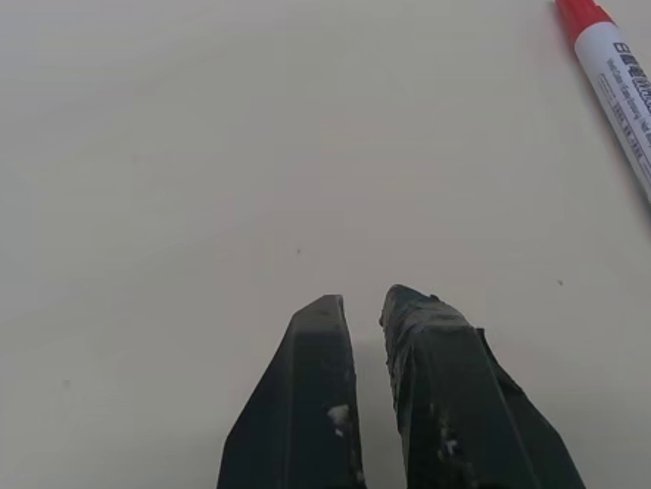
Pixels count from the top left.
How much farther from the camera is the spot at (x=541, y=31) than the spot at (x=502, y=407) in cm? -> 12.6 centimeters
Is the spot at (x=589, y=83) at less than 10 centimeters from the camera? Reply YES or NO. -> NO
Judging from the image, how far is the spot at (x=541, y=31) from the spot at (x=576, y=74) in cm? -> 2.4 centimeters
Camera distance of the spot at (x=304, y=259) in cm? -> 13.8 centimeters
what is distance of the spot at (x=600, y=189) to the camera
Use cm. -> 15.0 centimeters
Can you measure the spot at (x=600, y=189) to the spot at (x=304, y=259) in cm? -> 7.9 centimeters
